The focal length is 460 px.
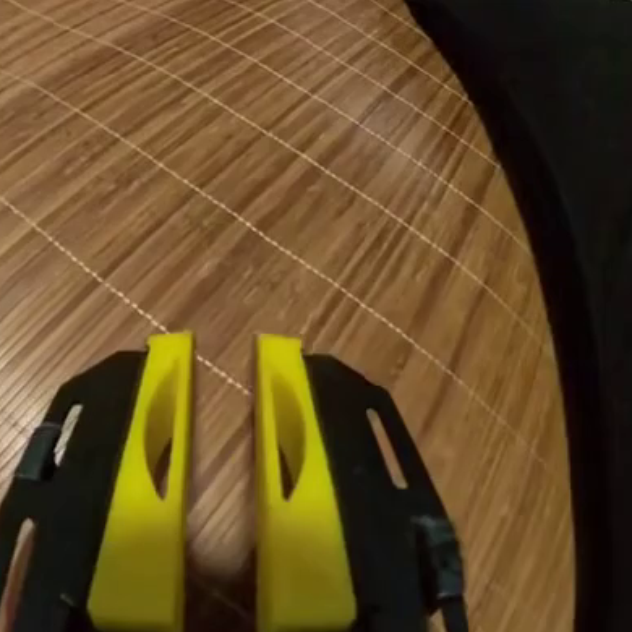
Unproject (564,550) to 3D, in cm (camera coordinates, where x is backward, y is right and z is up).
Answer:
(-22.0, 14.5, -12.5)

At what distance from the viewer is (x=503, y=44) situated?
1.089 ft

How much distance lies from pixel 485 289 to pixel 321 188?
114mm

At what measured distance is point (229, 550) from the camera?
0.539 ft

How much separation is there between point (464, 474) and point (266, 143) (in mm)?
213

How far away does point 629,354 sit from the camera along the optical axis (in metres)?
0.227

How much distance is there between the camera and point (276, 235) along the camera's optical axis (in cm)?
23.7

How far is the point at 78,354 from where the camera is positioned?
0.576 feet

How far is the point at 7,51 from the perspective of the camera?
0.785 ft

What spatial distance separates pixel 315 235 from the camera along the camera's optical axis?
0.246 meters

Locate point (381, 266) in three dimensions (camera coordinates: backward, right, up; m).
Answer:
(-0.252, 0.036, 0.027)

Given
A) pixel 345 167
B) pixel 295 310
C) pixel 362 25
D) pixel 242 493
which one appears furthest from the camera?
pixel 362 25

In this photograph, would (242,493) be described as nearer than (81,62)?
Yes

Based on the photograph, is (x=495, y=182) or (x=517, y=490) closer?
(x=517, y=490)

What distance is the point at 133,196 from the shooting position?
219 millimetres

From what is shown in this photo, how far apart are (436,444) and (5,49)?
1.205 ft

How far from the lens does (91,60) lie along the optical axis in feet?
0.838

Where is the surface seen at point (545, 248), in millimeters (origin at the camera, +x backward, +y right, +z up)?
(-296, 157, 46)

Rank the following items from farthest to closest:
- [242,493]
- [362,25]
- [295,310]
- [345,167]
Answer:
[362,25] → [345,167] → [295,310] → [242,493]

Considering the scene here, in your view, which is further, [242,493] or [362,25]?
[362,25]

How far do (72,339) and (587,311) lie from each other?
28.0 centimetres

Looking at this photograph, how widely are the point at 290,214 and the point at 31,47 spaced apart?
0.728ft

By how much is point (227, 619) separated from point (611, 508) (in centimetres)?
20.5
